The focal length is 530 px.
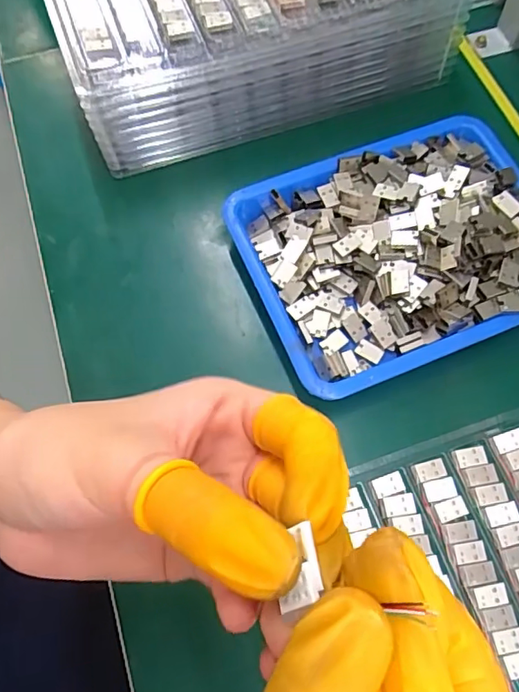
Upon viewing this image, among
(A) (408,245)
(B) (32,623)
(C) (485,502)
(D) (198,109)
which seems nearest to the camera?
(B) (32,623)

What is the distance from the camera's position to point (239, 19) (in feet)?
1.28

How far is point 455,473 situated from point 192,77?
0.32 m

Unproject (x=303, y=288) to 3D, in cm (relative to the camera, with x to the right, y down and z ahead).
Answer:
(3.1, -4.0, 37.2)

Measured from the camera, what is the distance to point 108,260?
0.40 m

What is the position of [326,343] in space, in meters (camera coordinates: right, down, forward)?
(0.046, -0.002, 0.361)

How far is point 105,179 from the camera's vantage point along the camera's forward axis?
0.44 meters

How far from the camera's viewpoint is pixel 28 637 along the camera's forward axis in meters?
0.23

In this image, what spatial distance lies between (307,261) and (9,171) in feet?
4.67

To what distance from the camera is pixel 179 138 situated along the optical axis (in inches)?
16.82

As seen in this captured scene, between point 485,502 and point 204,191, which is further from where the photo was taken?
point 204,191

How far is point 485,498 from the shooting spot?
312 millimetres

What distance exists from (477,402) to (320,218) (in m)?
0.17

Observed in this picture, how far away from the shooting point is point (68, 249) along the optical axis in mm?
411

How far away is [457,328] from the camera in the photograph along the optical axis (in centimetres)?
34.2

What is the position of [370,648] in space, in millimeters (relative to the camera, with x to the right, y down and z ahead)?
(20, 53, 89)

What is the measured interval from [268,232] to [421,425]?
0.17 m

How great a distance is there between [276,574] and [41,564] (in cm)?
10.2

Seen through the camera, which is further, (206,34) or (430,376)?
(206,34)

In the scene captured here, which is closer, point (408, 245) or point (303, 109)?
point (408, 245)

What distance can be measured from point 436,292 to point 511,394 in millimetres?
83

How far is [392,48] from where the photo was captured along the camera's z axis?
416 mm

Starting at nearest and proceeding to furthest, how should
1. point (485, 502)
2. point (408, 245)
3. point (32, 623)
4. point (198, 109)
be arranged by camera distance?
1. point (32, 623)
2. point (485, 502)
3. point (408, 245)
4. point (198, 109)
